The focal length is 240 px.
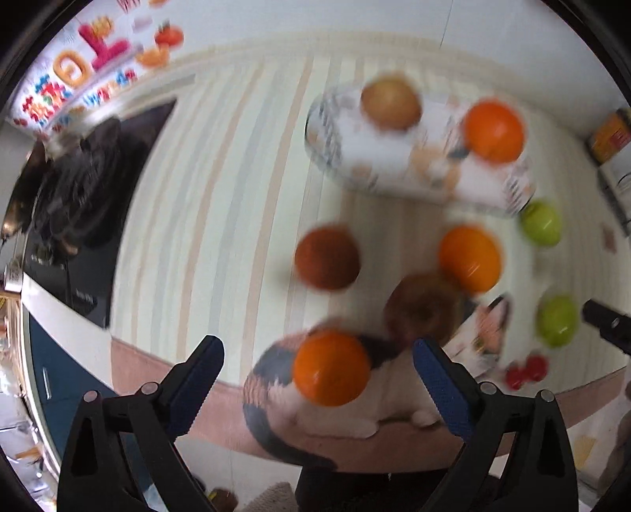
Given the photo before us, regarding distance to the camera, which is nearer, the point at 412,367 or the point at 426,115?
the point at 412,367

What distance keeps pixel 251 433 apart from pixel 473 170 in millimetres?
378

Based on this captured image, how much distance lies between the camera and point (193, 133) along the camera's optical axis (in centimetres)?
27.8

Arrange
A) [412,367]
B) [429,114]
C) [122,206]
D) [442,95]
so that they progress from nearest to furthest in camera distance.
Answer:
[412,367]
[429,114]
[442,95]
[122,206]

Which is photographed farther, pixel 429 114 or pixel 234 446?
pixel 429 114

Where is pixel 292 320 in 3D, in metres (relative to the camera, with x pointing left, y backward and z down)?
(0.024, -0.221, 0.049)

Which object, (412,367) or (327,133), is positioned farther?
(327,133)

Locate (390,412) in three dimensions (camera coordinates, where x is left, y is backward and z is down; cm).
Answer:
(-7.0, -19.5, 13.9)

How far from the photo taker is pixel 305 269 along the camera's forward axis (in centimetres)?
17.9

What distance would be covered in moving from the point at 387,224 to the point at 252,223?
0.136m

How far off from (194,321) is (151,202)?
178mm

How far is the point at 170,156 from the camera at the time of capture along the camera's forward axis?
0.275 metres

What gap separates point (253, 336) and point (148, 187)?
0.258 meters

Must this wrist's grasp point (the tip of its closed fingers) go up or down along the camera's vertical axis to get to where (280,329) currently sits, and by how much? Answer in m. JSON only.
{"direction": "down", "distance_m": 0.023}

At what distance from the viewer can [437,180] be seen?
22.1 centimetres

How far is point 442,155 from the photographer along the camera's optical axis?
226 mm

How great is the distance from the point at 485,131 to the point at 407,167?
0.097m

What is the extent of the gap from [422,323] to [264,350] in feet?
0.476

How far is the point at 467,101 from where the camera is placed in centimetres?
24.5

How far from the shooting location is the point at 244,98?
0.280 metres

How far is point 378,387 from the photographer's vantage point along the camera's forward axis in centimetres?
20.1

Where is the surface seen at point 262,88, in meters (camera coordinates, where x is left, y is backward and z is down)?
(0.081, -0.280, -0.266)

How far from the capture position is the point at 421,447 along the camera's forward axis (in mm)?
183

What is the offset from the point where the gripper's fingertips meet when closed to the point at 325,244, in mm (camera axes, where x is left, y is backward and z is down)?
(-7, -52, -52)

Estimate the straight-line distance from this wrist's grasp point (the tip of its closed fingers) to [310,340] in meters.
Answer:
0.065

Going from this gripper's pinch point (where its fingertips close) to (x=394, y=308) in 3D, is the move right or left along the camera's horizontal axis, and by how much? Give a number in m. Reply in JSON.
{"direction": "right", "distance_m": 0.057}

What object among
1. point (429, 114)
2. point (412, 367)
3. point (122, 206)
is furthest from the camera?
point (122, 206)
